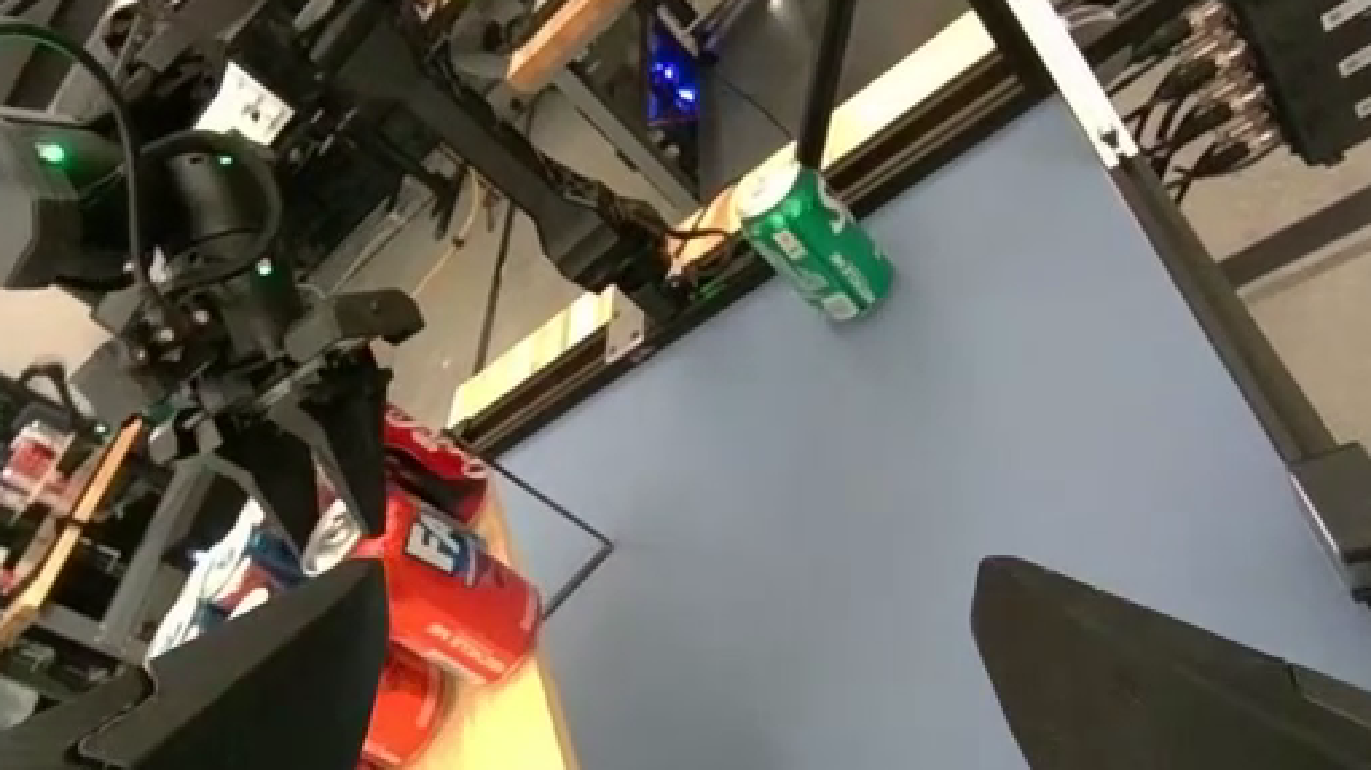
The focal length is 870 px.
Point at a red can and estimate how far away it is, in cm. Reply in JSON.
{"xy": [411, 682], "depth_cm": 52.7}
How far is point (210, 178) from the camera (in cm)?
39.6
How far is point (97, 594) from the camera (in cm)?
320.6
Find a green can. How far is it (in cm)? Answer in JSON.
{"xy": [803, 232], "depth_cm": 65.8}
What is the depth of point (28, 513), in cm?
335.7
